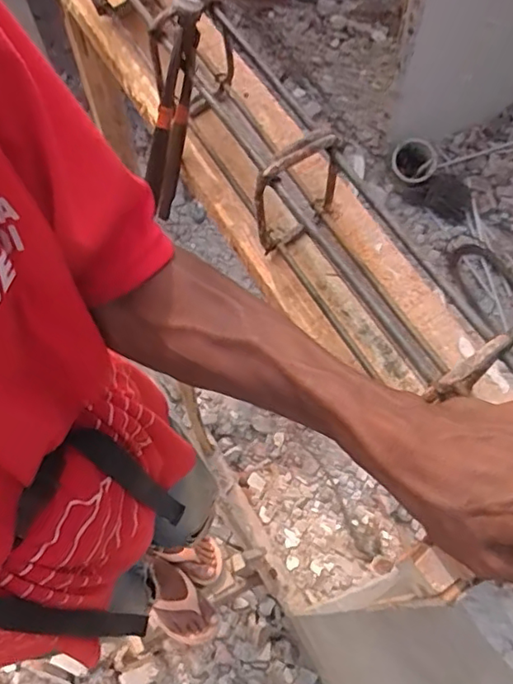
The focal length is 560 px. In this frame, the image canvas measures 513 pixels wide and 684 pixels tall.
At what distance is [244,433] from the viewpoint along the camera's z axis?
290.0 centimetres

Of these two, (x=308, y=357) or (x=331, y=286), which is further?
(x=331, y=286)

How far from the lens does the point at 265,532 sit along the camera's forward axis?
106.76 inches

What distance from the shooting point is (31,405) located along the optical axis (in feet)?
1.104

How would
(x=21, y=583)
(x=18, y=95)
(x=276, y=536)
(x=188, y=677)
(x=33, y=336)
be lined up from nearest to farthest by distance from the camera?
(x=18, y=95) < (x=33, y=336) < (x=21, y=583) < (x=188, y=677) < (x=276, y=536)

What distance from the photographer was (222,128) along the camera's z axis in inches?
22.77

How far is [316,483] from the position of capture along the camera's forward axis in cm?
280.5

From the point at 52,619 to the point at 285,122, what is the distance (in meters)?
0.503

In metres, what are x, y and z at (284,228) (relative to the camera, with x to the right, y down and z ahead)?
(0.025, -0.102, 0.519)

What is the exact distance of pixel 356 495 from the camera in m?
2.786

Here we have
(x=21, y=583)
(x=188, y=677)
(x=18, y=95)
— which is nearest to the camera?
(x=18, y=95)

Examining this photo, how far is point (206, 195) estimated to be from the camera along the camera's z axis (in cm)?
54.5

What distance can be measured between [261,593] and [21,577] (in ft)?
7.603

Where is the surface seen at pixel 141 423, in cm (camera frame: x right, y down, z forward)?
(-10.8, 7.7, 52.2)

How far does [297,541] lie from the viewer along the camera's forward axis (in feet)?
8.769

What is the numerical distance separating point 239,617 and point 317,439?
0.945 metres

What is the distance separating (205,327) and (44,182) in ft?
0.402

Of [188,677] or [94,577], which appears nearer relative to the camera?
[94,577]

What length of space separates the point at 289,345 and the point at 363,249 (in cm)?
19.3

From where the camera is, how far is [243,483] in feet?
9.371

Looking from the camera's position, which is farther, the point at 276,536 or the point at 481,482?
the point at 276,536

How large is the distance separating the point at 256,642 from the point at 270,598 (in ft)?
0.634

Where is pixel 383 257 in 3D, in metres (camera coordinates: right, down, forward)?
(0.110, -0.072, 0.496)
